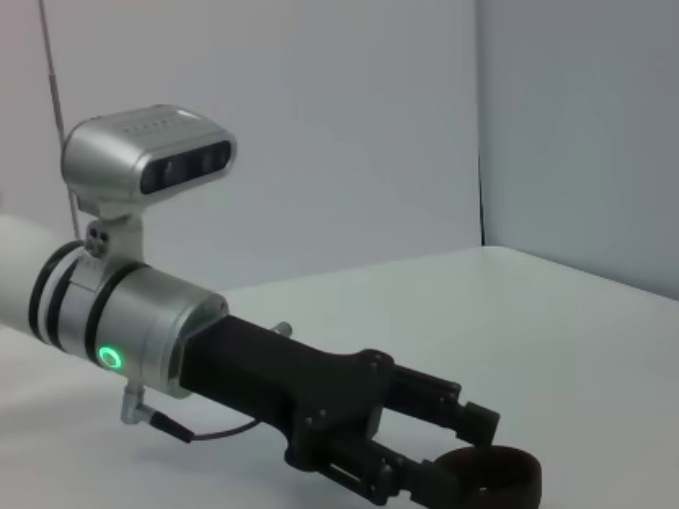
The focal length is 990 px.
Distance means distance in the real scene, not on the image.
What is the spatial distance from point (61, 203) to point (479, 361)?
392mm

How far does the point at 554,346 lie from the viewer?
0.701 meters

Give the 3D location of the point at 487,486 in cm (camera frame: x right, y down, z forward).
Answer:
(6.8, 10.8, 45.2)

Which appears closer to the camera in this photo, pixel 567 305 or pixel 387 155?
pixel 567 305

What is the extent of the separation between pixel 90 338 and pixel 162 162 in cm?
10.0

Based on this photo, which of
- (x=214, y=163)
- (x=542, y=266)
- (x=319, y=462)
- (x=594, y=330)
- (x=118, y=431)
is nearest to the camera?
(x=319, y=462)

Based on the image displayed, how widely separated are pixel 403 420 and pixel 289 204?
0.383m

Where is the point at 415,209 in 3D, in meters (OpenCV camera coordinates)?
(0.076, -0.045, 0.987)

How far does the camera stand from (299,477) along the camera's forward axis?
20.61 inches

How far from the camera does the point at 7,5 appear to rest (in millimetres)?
807

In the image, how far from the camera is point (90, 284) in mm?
496

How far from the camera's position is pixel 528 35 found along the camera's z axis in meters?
0.909

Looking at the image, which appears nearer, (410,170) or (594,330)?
(594,330)

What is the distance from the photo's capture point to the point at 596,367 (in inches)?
25.77

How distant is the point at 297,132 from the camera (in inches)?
36.33

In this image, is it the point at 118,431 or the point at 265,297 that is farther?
the point at 265,297

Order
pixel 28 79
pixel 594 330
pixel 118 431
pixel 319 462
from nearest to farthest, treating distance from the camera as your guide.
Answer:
pixel 319 462 < pixel 118 431 < pixel 594 330 < pixel 28 79

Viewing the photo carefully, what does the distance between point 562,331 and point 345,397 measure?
0.326m

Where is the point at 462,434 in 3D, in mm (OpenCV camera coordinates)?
(61, 90, 486)

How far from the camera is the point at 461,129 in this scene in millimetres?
989

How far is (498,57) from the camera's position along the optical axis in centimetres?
95.7

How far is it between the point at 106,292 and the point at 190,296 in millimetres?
41

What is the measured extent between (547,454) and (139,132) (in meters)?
0.271
